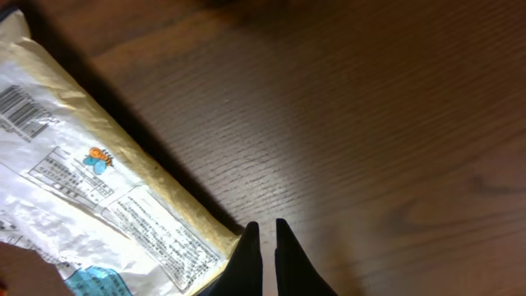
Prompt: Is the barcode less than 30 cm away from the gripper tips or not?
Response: yes

